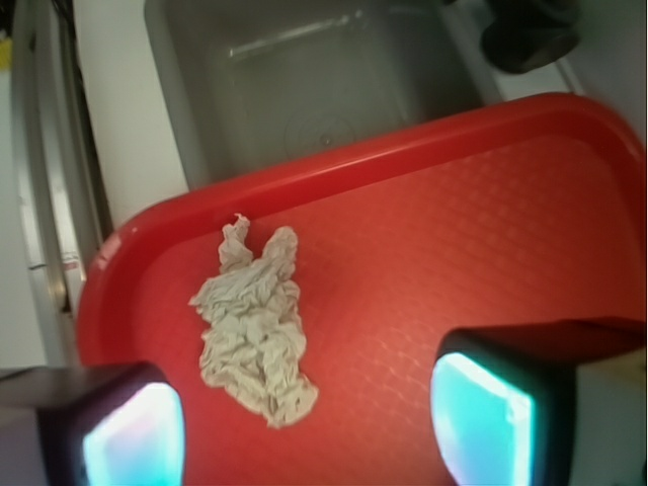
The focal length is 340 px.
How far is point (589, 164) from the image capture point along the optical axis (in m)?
0.167

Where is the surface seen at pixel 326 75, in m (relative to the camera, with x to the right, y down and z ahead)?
(0.011, -0.104, 0.198)

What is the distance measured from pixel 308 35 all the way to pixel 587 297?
8.49 inches

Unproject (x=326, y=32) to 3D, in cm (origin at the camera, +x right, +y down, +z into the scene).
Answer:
(1.2, -13.4, 20.2)

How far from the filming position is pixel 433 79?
0.197 metres

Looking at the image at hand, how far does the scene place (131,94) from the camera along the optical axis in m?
0.189

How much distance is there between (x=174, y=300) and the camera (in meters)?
0.161

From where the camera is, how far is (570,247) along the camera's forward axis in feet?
0.532

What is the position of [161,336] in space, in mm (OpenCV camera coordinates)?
(-71, 43, 159)

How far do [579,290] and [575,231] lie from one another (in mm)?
30

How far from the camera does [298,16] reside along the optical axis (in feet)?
0.667

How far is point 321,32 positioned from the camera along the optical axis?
0.202 metres

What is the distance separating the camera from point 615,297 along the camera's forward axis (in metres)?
0.159

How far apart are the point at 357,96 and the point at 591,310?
0.171 metres

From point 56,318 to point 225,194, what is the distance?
105 mm

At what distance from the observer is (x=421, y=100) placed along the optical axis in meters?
0.195

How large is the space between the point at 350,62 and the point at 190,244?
0.470 feet

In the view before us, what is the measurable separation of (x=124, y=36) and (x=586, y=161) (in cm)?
27.7
